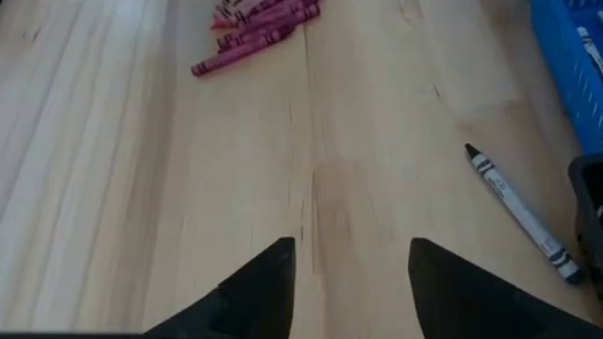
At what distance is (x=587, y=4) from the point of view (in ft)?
0.824

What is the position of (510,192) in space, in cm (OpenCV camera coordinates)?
(11.2, 1.2, 20.6)

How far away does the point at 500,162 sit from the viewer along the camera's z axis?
222mm

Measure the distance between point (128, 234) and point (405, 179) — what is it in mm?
187

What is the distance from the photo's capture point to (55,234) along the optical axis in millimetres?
292

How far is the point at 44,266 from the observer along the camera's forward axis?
0.279 metres

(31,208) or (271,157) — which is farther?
(31,208)

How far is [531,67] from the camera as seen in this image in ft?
0.813

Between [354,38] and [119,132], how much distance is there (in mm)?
202

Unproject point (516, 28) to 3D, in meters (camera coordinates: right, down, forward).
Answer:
(0.146, -0.096, 0.267)

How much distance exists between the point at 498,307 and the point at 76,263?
0.282m

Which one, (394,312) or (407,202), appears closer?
(394,312)

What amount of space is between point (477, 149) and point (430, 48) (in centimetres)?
9.3

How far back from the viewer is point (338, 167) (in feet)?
0.824

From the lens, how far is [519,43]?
260mm

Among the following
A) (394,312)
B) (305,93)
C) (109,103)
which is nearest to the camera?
(394,312)

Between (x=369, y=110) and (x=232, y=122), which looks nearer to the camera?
(x=369, y=110)

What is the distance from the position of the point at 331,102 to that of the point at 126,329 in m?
0.195

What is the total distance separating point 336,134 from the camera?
26.5 cm

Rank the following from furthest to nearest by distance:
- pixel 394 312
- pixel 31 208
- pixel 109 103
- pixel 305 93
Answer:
pixel 109 103 > pixel 31 208 > pixel 305 93 > pixel 394 312

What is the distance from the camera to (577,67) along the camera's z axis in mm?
186

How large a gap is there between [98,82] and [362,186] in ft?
0.901

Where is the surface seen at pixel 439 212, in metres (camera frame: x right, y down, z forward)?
(0.077, 0.024, 0.217)
